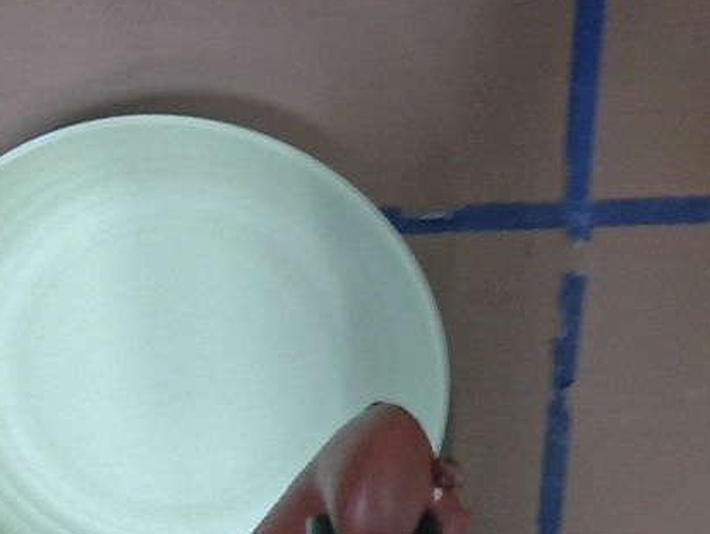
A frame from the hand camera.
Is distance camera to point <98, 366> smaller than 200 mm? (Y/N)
N
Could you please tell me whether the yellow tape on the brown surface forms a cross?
The tape lines do cross, but the tape is blue rather than yellow.
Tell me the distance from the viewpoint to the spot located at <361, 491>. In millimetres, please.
132 mm
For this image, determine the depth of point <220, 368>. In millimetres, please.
295 mm
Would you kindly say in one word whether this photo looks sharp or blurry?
Blurry
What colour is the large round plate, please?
Pale mint green
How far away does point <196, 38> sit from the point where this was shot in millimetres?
267 mm
